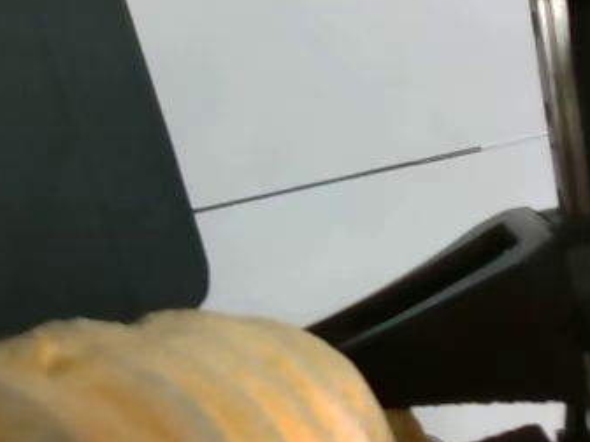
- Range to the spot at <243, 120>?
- Relative to the camera, the spot at <243, 120> sits at a depth of 0.728 m.
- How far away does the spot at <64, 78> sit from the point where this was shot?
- The picture puts the spot at <64, 78> at a depth of 0.575 m.
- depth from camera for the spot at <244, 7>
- The spot at <244, 7> appears at a camera distance of 0.696 m.
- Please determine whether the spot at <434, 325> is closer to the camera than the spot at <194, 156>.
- Yes
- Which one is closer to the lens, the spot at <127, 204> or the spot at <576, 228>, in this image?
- Measured from the camera, the closer of the spot at <127, 204> and the spot at <576, 228> is the spot at <576, 228>.
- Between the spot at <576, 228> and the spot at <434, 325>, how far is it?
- As the crow flies, the spot at <434, 325> to the spot at <576, 228> is 0.028 m.
